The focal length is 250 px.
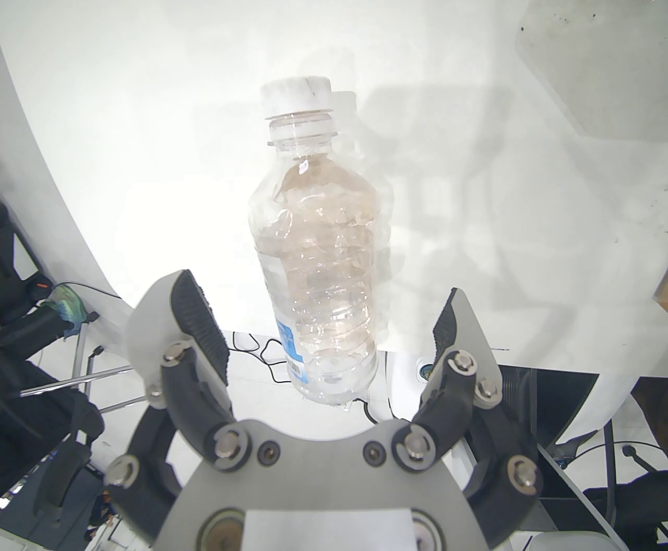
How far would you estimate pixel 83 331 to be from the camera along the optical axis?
135.7 centimetres

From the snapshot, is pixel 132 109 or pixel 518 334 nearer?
pixel 132 109

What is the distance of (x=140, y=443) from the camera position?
0.220ft

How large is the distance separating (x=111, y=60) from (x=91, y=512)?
4582 mm

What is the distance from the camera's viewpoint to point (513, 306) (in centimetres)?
17.0

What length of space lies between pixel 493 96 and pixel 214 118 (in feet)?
0.496

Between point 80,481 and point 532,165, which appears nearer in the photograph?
point 532,165

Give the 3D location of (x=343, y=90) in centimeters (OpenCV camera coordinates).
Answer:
(0.9, -9.7, 12.5)

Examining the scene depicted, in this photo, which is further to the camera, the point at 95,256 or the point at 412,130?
the point at 95,256

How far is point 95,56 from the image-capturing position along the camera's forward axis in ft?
0.448

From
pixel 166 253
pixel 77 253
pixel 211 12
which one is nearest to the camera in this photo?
pixel 211 12

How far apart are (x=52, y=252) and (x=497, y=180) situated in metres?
1.920

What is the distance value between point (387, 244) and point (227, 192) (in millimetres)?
116

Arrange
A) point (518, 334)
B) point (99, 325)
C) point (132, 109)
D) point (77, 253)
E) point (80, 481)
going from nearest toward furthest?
point (132, 109) → point (518, 334) → point (77, 253) → point (99, 325) → point (80, 481)

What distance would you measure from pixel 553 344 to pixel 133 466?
25.3 centimetres

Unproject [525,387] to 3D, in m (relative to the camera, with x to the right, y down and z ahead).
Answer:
(0.521, 0.287, 0.617)

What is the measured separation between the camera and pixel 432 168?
0.136 meters

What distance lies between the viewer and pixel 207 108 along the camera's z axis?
143 millimetres

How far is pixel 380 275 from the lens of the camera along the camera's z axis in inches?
7.03

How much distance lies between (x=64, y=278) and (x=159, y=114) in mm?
1802

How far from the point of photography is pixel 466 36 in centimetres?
10.2

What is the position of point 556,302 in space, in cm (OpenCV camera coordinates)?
(15.8, 1.7, 16.1)

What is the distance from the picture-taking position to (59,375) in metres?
1.793
